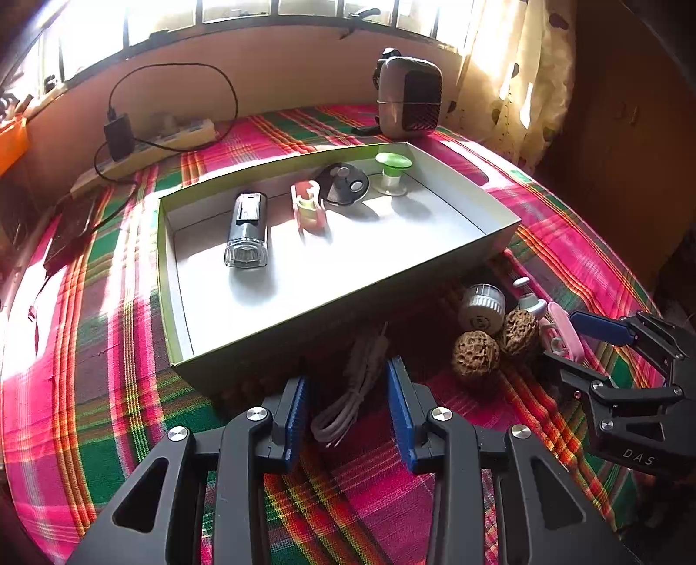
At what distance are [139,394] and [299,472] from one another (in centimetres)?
9.6

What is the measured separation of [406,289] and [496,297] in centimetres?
5.3

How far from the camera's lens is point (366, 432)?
0.369 ft

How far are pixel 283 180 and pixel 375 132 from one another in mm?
232

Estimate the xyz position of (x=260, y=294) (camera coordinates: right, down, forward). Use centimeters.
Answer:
(-5.2, -0.1, 15.3)

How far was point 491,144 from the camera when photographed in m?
0.652

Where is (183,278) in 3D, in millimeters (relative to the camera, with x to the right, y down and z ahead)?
(-110, -11, 154)

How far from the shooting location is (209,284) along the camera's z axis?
6.05 inches

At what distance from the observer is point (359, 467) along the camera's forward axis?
10.2cm

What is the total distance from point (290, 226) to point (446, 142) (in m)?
0.352

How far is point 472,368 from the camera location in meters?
0.115

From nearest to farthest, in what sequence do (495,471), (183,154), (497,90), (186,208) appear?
(495,471) → (186,208) → (183,154) → (497,90)

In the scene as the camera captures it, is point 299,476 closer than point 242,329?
Yes

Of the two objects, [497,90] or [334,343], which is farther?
[497,90]

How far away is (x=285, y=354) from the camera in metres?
0.123

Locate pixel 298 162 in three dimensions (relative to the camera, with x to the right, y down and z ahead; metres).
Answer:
(-0.042, -0.113, 0.206)

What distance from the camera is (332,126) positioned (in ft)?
1.230

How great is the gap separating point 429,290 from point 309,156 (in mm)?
150

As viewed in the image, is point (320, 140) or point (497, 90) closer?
point (320, 140)

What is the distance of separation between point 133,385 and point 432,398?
154 mm

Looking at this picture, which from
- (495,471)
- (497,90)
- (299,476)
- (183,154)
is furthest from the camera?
(497,90)

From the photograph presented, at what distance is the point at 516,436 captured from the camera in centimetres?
6.2

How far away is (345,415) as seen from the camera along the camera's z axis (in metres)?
0.113
